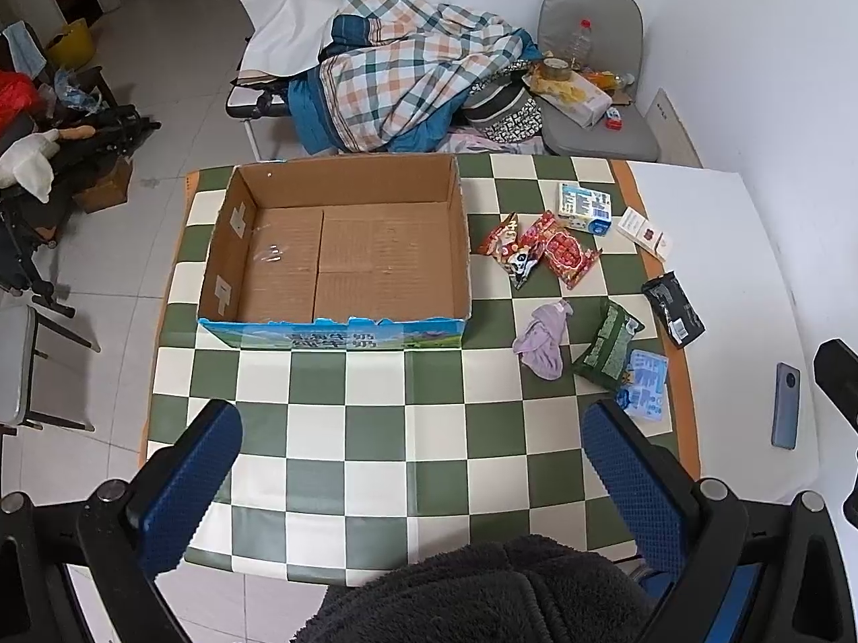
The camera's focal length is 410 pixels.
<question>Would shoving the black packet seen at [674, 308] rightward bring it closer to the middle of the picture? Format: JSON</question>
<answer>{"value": "no"}</answer>
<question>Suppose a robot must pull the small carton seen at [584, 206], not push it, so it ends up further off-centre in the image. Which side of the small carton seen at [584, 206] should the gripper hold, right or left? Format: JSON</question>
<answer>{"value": "right"}</answer>
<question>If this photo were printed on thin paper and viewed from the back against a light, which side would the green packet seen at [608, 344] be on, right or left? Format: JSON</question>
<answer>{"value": "left"}</answer>
